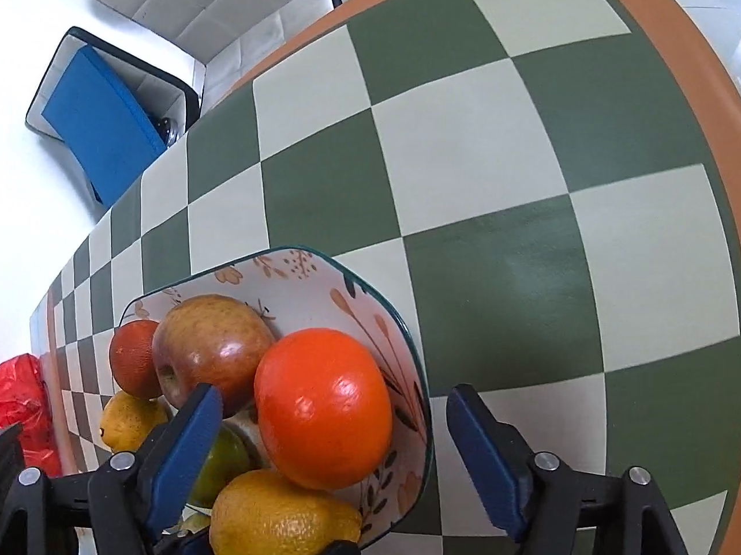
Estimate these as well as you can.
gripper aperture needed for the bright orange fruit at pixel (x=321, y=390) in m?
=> Width-wise, the bright orange fruit at pixel (x=321, y=390) comes in at 0.045 m.
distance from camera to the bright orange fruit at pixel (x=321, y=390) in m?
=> Seen from the camera, the bright orange fruit at pixel (x=321, y=390) lies at a depth of 0.105 m.
